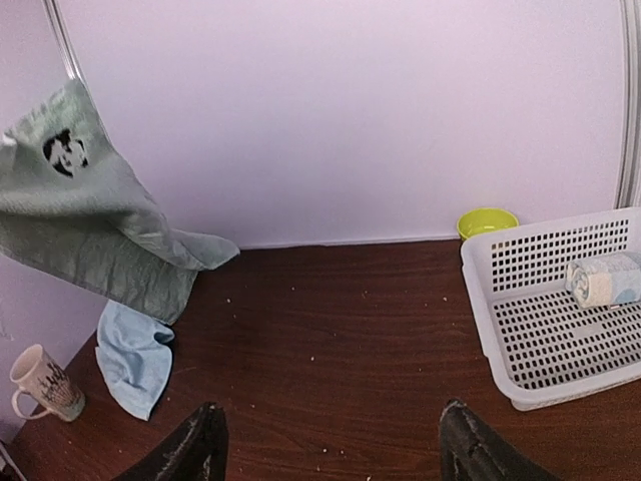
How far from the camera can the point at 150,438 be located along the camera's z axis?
410 mm

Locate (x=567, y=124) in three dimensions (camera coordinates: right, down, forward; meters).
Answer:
(0.416, -0.195, 0.459)

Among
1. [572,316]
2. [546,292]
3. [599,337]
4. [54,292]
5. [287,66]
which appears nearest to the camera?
[599,337]

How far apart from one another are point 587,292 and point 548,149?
26.7 cm

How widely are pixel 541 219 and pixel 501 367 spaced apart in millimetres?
420

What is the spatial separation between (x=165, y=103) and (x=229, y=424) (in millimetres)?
666

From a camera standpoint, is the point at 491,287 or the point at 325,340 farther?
the point at 325,340

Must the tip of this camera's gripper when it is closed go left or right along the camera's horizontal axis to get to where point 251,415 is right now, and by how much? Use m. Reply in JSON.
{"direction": "left", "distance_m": 0.104}

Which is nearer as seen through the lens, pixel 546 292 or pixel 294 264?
pixel 546 292

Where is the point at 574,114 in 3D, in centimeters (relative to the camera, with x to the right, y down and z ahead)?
(42.3, -21.0, 44.3)

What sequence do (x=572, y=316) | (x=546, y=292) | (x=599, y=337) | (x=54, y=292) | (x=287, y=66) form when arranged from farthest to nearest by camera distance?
(x=54, y=292), (x=287, y=66), (x=546, y=292), (x=572, y=316), (x=599, y=337)

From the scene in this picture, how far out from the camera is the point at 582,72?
399 mm

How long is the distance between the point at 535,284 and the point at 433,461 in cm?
30.2

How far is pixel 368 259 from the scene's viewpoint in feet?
2.141

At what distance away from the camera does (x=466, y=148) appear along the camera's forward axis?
549mm

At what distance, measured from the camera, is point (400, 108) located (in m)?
0.547

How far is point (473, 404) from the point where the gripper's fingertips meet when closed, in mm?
345

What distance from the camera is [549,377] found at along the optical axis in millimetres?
333

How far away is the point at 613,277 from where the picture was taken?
349 mm

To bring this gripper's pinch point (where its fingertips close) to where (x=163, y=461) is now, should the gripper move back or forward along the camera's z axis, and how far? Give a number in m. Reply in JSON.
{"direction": "back", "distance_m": 0.034}

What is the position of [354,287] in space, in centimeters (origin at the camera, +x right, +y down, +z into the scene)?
(5.1, 8.6, 59.8)

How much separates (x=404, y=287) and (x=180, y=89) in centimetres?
61.0

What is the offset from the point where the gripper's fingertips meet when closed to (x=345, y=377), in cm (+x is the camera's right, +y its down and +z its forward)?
(2.5, 13.7, 35.0)

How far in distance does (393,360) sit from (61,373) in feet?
1.922

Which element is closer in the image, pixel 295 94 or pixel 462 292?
pixel 462 292

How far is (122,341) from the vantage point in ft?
1.846

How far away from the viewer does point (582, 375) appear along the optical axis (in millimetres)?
315
